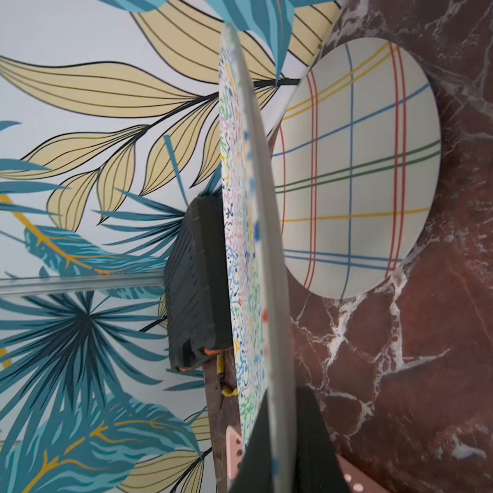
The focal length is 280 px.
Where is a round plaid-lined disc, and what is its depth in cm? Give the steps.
Position in the image: (358, 144)
Opposite edges: (342, 45), (374, 286)
Apparent span = sqrt((374 - 342)**2 + (286 - 45)**2) = 243 px
Real span ~ 23.5 cm
Depth = focal length * real span / apparent span = 280 * 23.5 / 243 = 27.1 cm
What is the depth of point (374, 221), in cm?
26.6
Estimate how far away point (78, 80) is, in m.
0.34
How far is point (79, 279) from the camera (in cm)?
74.4
